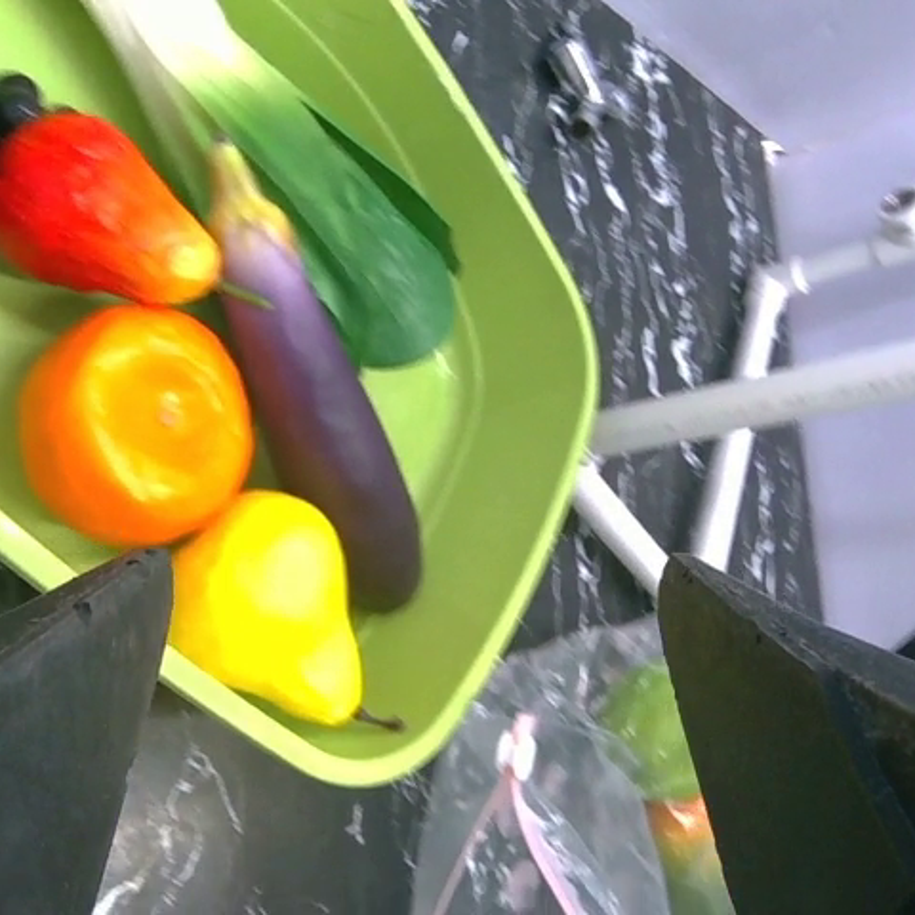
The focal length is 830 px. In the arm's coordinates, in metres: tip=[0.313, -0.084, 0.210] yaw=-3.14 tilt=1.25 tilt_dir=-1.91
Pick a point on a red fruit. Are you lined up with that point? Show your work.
Red fruit: pixel (92, 227)
Where the gripper would land if it went straight down: (12, 607)
Error right in the picture ≈ -0.011 m (measured in the arm's xy plane; from this camera angle, the point appears right of the landing spot)
Error up in the picture ≈ 0.116 m
Picture right, in the arm's axes = (cos(yaw), sin(yaw)) = (cos(-3.14), sin(-3.14)) = (-1.000, -0.002)
Picture up, in the arm's axes = (-sin(yaw), cos(yaw)) = (0.002, -1.000)
Move = error right × picture right + error up × picture up = -0.011 × (-1.000, -0.002) + 0.116 × (0.002, -1.000) = (0.011, -0.116) m
New position = tip + move = (0.313, -0.084) + (0.011, -0.116) = (0.324, -0.200) m
Length of the move = √(0.011² + (-0.116)²) = 0.117 m
Lined up (within 0.02 m)? 0.117 ≥ 0.02, so no
